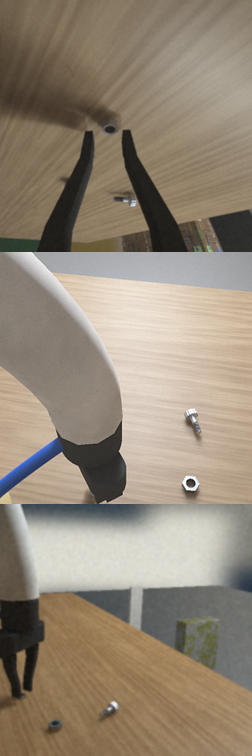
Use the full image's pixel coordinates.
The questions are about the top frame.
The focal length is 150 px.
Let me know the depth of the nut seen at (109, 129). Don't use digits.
One hundred thirty millimetres.

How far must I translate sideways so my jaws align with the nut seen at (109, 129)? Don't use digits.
Right: two millimetres.

